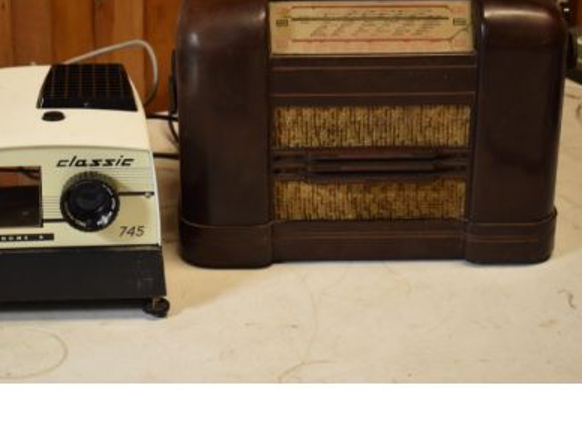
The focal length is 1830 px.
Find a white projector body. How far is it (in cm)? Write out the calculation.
Pixel: (51, 191)
Edges: (45, 298), (63, 65)
Size in pixels = sqrt((63 - 45)**2 + (298 - 65)**2) = 234 px
Real size ~ 21.4 cm
Depth = focal length * real size / size in pixels = 1830 * 21.4 / 234 = 167.4 cm
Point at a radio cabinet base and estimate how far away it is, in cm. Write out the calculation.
Pixel: (366, 243)
Edges: (183, 243), (552, 240)
Size in pixels = sqrt((552 - 183)**2 + (243 - 240)**2) = 369 px
Real size ~ 35.9 cm
Depth = focal length * real size / size in pixels = 1830 * 35.9 / 369 = 178.0 cm
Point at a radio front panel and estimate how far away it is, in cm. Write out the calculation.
Pixel: (380, 120)
Edges: (365, 219), (374, 0)
Size in pixels = sqrt((374 - 365)**2 + (219 - 0)**2) = 219 px
Real size ~ 20.8 cm
Depth = focal length * real size / size in pixels = 1830 * 20.8 / 219 = 173.8 cm
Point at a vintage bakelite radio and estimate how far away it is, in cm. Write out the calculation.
Pixel: (368, 107)
Edges: (179, 110), (560, 104)
Size in pixels = sqrt((560 - 179)**2 + (110 - 104)**2) = 381 px
Real size ~ 36.2 cm
Depth = focal length * real size / size in pixels = 1830 * 36.2 / 381 = 173.9 cm
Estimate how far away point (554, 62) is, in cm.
172.0
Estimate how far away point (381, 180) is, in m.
1.763
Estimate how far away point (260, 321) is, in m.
1.688
